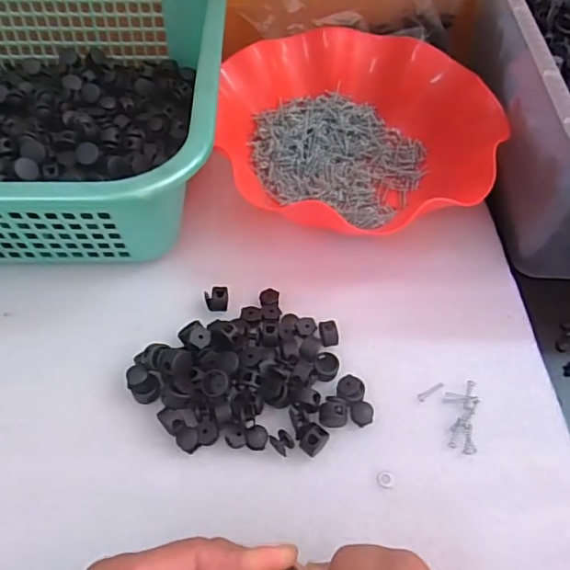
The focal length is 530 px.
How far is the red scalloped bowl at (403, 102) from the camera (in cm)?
43.3
